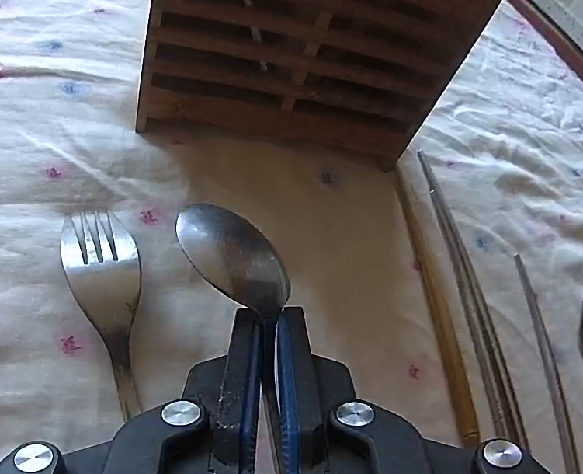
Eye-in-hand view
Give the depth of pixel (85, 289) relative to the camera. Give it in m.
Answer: 0.149m
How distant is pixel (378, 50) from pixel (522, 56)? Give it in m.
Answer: 0.375m
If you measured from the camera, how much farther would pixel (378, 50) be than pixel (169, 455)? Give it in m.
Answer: 0.125m
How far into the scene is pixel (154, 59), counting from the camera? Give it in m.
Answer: 0.187m
